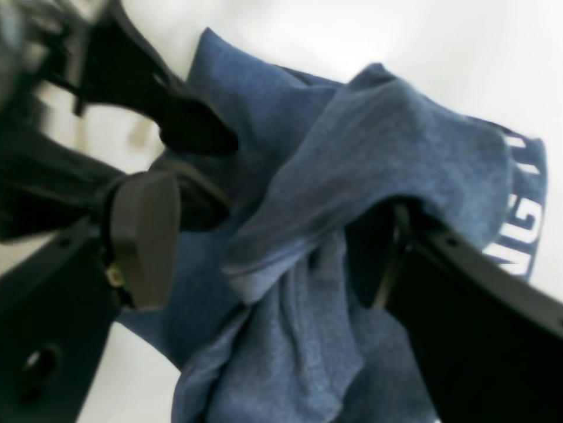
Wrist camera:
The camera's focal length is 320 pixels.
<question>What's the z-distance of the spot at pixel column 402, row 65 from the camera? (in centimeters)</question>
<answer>approx. 24.1 cm</answer>
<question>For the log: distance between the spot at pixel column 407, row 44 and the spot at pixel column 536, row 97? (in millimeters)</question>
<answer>approx. 95 mm</answer>
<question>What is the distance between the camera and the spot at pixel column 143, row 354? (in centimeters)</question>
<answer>approx. 23.9 cm</answer>
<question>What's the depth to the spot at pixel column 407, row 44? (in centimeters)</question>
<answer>approx. 24.2 cm</answer>
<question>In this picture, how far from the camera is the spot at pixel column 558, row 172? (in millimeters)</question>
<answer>approx. 229 mm</answer>
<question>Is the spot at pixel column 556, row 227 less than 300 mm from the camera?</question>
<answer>yep</answer>
